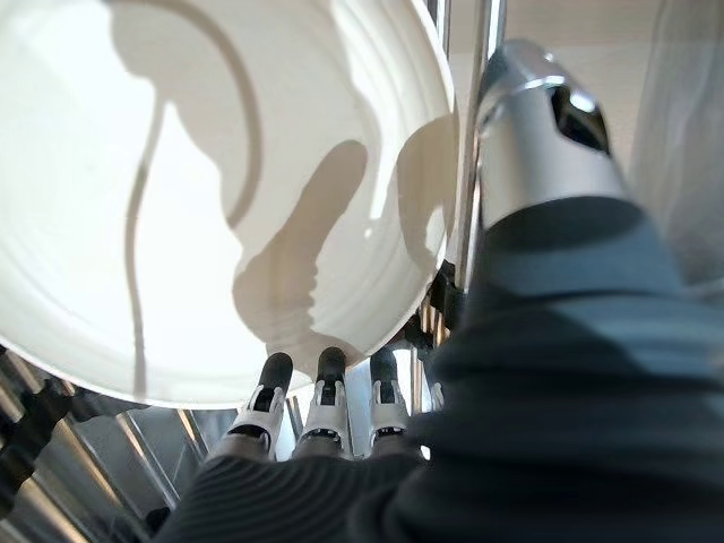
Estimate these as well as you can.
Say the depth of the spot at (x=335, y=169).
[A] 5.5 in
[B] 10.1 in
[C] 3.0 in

[A] 5.5 in

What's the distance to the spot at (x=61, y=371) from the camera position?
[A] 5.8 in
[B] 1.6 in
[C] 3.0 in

[A] 5.8 in

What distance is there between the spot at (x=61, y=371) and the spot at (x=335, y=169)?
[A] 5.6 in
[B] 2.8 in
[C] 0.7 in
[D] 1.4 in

[A] 5.6 in

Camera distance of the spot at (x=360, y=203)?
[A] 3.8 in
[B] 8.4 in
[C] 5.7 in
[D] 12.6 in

[C] 5.7 in

